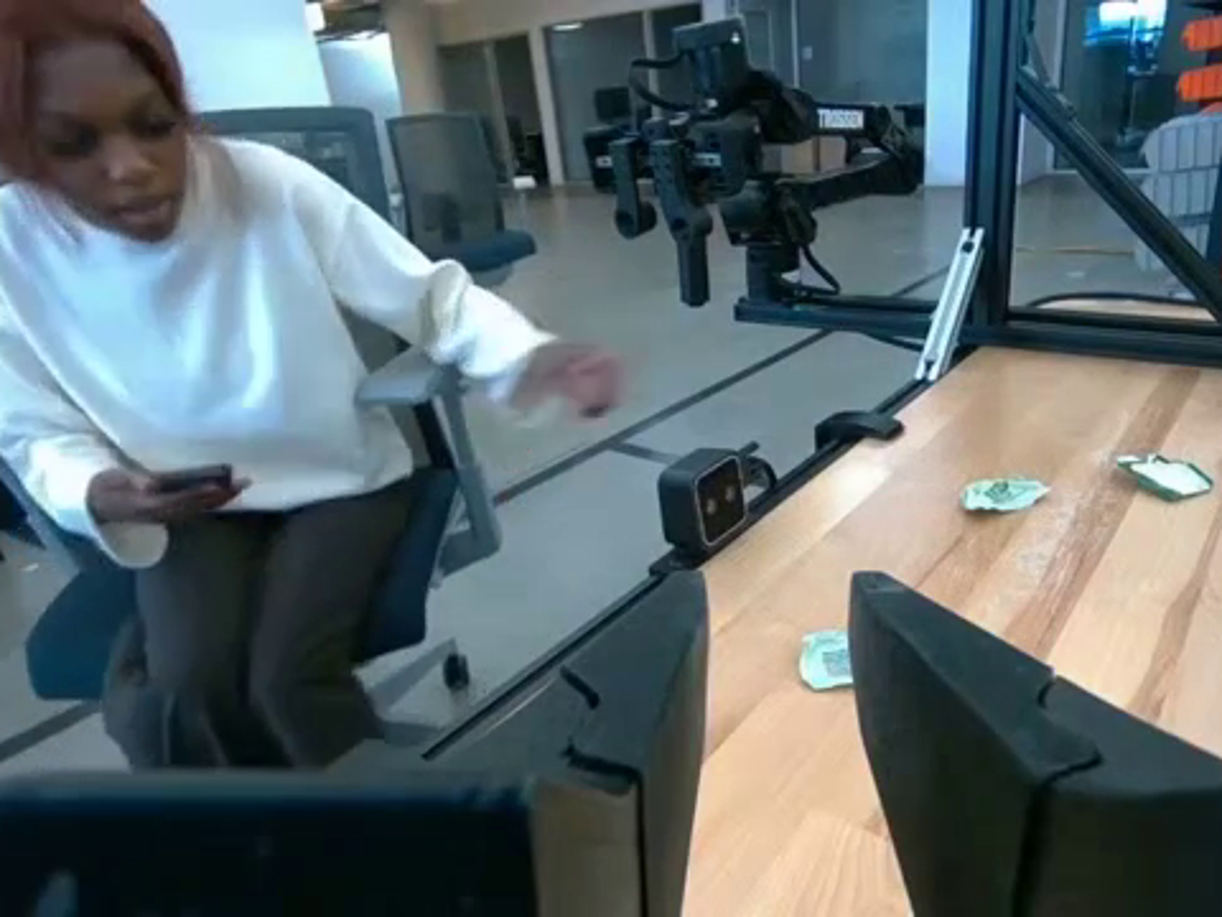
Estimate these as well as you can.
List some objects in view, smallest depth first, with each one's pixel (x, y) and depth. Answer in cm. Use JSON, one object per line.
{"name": "green candy wrapper", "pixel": [986, 495], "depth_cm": 48.8}
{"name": "green candy wrapper", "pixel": [1169, 480], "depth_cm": 48.9}
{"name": "blue office chair", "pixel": [446, 164], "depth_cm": 356.2}

